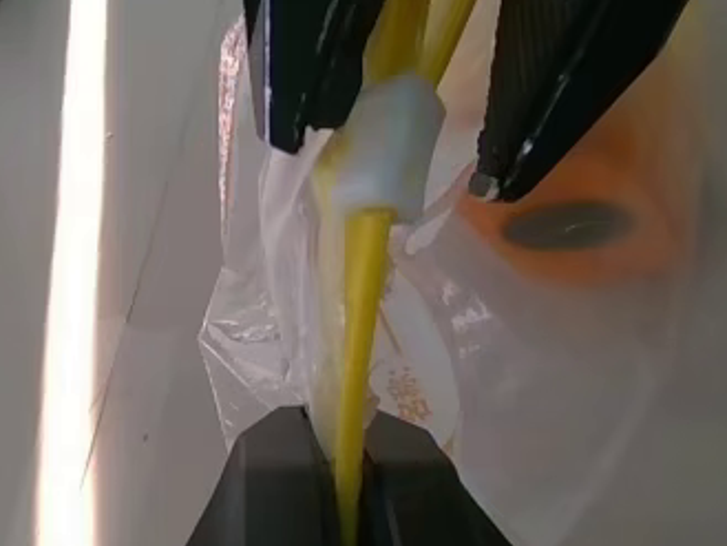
front-most of the spot at pixel (x=74, y=98), the spot at pixel (x=87, y=275)	the spot at pixel (x=87, y=275)
straight-line distance the spot at pixel (x=87, y=275) to the spot at pixel (x=370, y=414)	0.29 metres
distant one of the spot at pixel (x=91, y=496), the spot at pixel (x=569, y=82)	the spot at pixel (x=91, y=496)
3D distance between the spot at pixel (x=74, y=98) and the spot at pixel (x=91, y=496)	0.22 metres
the spot at pixel (x=144, y=211) z distance from camera	0.35 metres
